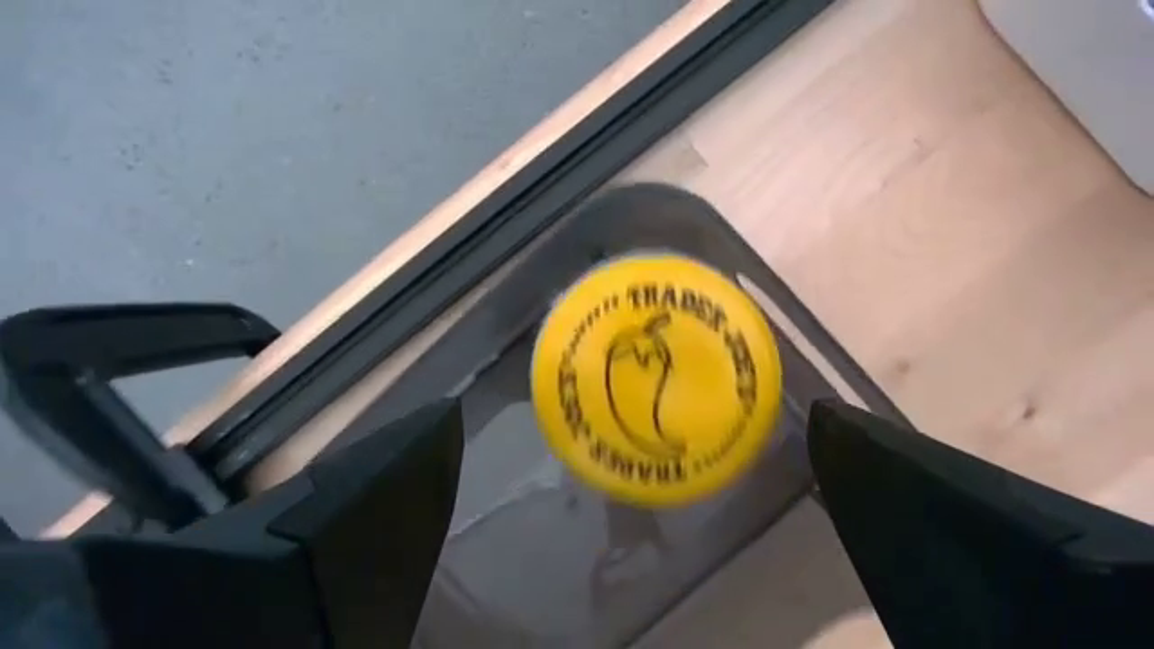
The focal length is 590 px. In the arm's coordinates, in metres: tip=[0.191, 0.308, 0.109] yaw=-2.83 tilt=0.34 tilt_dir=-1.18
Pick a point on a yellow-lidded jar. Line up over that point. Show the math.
Yellow-lidded jar: pixel (657, 377)
Spot straight below the gripper: (635, 432)
Gap right in the picture ≈ 0.003 m
Gap up in the picture ≈ 0.010 m
Picture right, in the arm's axes = (cos(yaw), sin(yaw)) = (cos(-2.83), sin(-2.83)) = (-0.952, -0.307)
Picture up, in the arm's axes = (-sin(yaw), cos(yaw)) = (0.307, -0.952)
Move = gap right × picture right + gap up × picture up = 0.003 × (-0.952, -0.307) + 0.010 × (0.307, -0.952) = (0.000, -0.010) m
Goal = tip + move = (0.191, 0.308) + (0.000, -0.010) = (0.191, 0.298) m
Distance to move = √(0.000² + (-0.010)²) = 0.010 m
Lined up before the move (within 0.02 m)? 0.010 < 0.02, so yes
